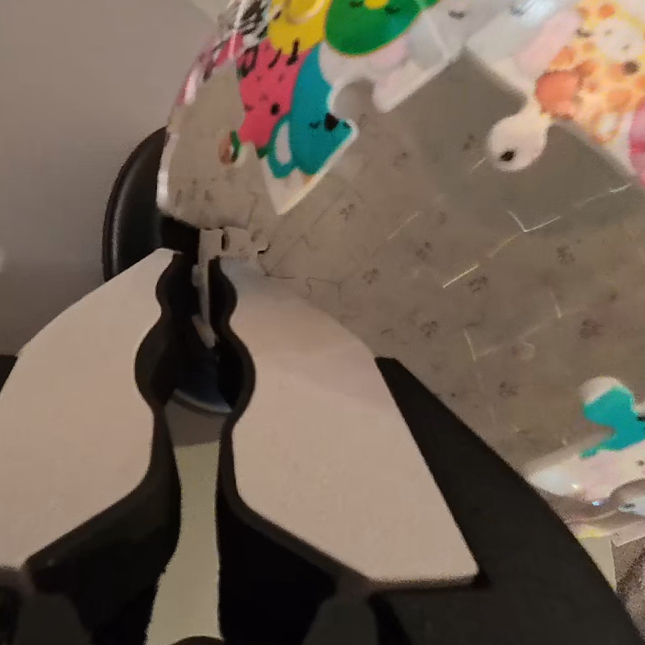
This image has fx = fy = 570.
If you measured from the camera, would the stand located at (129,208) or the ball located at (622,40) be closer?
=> The ball
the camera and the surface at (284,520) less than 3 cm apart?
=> No
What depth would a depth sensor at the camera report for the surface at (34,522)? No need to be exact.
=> 6 cm
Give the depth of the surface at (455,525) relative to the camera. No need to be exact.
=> 7 cm
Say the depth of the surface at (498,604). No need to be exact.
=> 7 cm
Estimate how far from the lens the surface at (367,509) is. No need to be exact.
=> 7 cm
